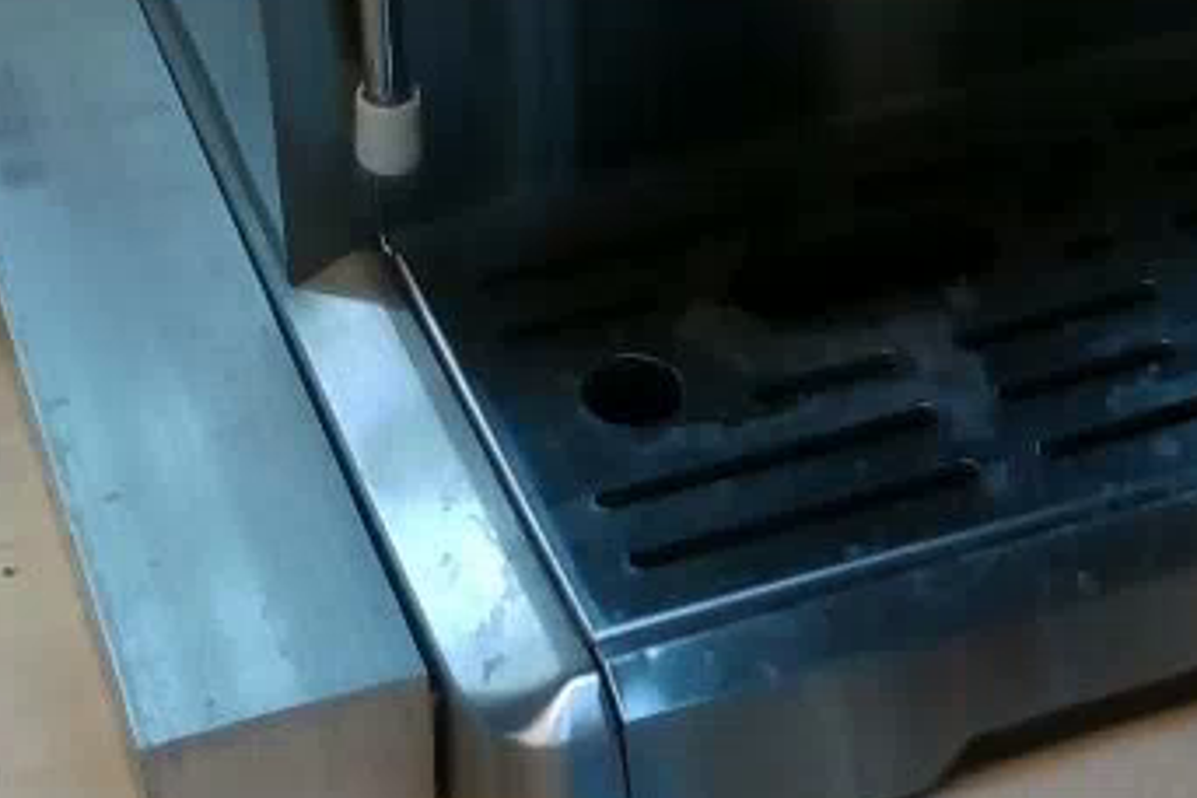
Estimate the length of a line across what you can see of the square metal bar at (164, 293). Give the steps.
True size: about 5.0 cm
Endpoints: (11, 340), (253, 267)
Apparent size = sqrt((253 - 11)^2 + (340 - 267)^2) = 253 px
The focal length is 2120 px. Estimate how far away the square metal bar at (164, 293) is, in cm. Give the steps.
Distance from the camera = focal length * true size / apparent size = 2120 * 5.0 / 253 = 41.9 cm
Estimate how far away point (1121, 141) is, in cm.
43.6
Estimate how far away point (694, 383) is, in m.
0.393
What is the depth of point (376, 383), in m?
0.401
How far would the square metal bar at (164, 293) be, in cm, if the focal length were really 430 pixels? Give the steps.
Distance from the camera = focal length * true size / apparent size = 430 * 5.0 / 253 = 8.5 cm
